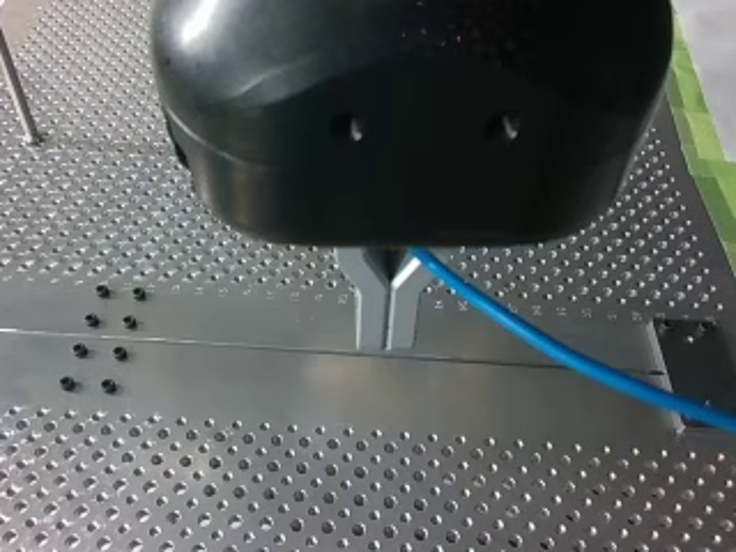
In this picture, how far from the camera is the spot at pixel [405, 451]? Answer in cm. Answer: 48.6 centimeters
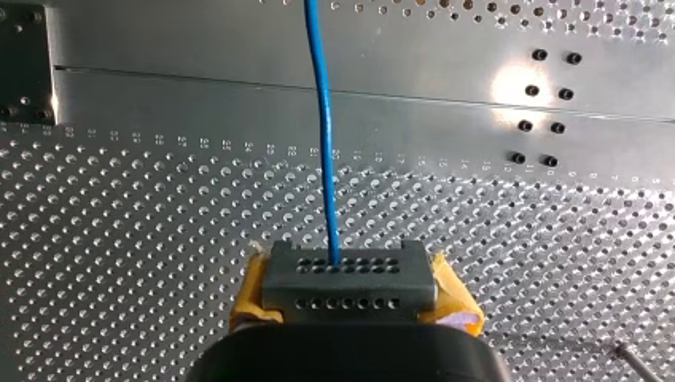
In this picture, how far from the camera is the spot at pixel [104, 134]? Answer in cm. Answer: 43.4 centimeters
